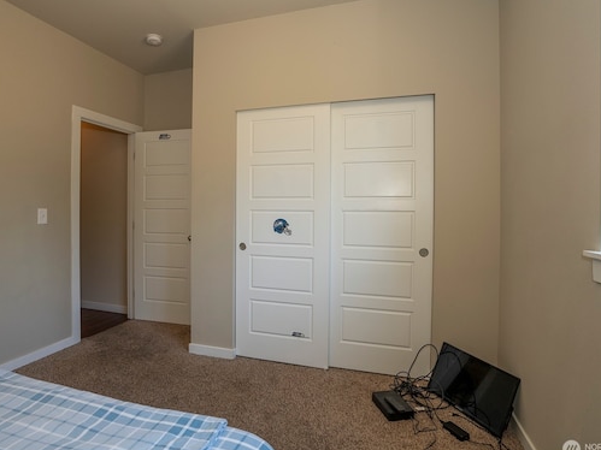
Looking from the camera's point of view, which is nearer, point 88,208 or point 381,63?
point 381,63

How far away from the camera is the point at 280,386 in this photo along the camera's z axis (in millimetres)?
2356

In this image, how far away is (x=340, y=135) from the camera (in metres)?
2.63

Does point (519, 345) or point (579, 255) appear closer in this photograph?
point (579, 255)

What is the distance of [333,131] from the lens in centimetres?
264

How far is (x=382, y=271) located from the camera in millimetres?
2598

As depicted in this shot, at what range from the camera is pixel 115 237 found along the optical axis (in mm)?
3812

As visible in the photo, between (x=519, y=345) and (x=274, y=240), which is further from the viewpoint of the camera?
(x=274, y=240)

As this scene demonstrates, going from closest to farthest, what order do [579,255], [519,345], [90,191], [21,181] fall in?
[579,255], [519,345], [21,181], [90,191]

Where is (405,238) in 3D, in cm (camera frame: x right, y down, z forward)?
(75, 10, 255)

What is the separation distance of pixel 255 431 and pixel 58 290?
217 centimetres

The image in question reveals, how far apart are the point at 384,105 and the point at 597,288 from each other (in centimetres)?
172

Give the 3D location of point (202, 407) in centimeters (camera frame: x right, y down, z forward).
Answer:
(-61, 112, 204)

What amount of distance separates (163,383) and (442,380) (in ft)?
6.28

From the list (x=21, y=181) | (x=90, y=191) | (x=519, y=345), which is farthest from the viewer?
(x=90, y=191)

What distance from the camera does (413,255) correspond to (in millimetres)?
2548

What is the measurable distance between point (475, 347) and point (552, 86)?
168 centimetres

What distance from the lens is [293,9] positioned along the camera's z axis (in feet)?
8.44

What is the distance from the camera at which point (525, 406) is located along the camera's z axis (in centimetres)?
189

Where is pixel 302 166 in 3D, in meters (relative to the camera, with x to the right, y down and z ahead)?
(0.01, -0.47, 2.65)

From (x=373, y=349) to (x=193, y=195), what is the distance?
191 centimetres

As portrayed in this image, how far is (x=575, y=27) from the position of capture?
1.46 metres

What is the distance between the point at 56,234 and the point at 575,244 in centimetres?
347
